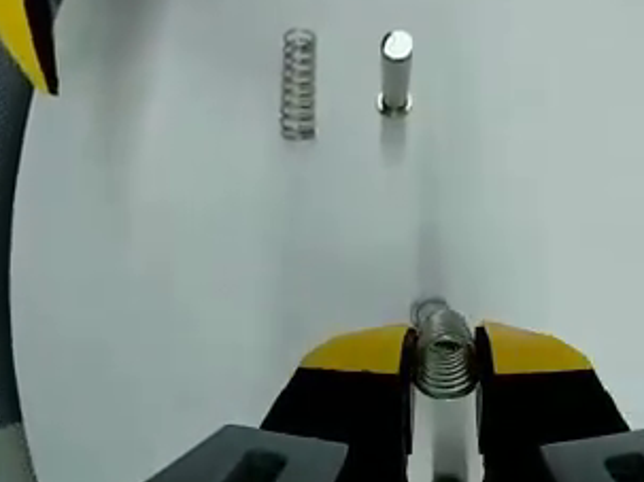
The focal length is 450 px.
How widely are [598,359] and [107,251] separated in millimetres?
242

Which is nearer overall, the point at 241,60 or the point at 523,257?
the point at 523,257

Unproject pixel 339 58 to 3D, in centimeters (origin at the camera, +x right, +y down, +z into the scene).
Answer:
(0.6, -8.8, 20.6)

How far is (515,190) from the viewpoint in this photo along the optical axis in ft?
0.621

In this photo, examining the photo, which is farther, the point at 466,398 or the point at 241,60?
the point at 241,60

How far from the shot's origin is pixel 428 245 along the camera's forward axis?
0.633ft

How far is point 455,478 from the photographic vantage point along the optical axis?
183mm

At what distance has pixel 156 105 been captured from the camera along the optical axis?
0.217 meters

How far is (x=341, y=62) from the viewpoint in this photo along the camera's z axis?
206mm

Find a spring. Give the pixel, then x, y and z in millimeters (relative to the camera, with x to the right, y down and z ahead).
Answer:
(445, 347), at (31, 30, 116)

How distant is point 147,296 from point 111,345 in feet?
0.119

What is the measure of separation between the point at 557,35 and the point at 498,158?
0.079 meters

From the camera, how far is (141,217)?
213 millimetres

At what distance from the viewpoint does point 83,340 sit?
213 mm

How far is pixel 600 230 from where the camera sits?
18.2 centimetres

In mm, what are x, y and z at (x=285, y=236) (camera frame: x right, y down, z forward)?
(-16, -2, 202)

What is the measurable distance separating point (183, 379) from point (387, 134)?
152 mm
